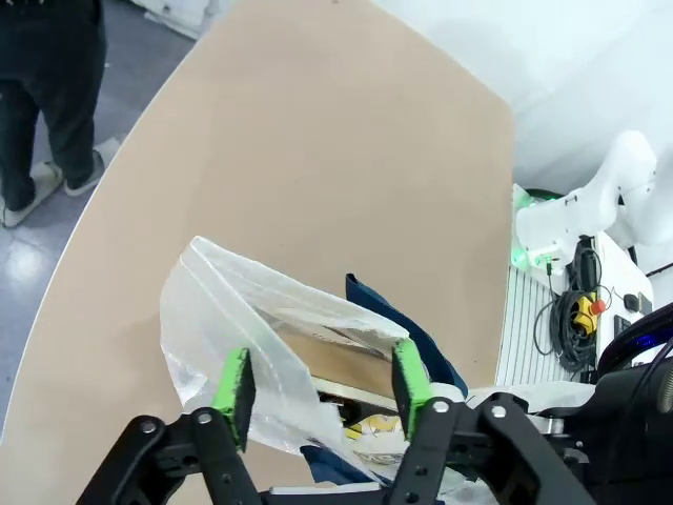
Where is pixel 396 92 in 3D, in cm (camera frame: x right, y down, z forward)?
(10.2, -27.6, 59.1)

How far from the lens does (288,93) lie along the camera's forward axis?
0.486 metres

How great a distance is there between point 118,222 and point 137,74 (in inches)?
56.70

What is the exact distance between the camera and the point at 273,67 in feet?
1.590

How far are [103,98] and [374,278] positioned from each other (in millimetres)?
1474

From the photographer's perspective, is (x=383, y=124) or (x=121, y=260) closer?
(x=121, y=260)

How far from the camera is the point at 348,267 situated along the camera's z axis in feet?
1.523

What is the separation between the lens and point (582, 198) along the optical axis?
0.708 metres

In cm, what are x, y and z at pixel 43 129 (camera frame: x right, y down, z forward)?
(-108.7, -47.5, 106.2)

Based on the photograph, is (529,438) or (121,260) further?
(121,260)

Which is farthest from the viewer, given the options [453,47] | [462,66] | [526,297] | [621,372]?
[453,47]

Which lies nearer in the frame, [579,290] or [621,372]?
[621,372]

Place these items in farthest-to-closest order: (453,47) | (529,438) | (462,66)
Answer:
(453,47), (462,66), (529,438)

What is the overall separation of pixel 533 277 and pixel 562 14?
0.918 m

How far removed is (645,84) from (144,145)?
1.675 m

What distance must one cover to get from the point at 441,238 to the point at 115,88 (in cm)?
150.2

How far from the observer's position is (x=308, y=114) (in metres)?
0.493

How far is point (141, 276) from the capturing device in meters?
0.349

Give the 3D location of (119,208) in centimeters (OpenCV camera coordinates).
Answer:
(-22.5, -5.1, 35.1)

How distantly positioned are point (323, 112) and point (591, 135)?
4.965 feet

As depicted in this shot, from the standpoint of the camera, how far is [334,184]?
485 mm

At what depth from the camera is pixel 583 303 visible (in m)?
0.886

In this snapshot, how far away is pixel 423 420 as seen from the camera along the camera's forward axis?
0.096 metres
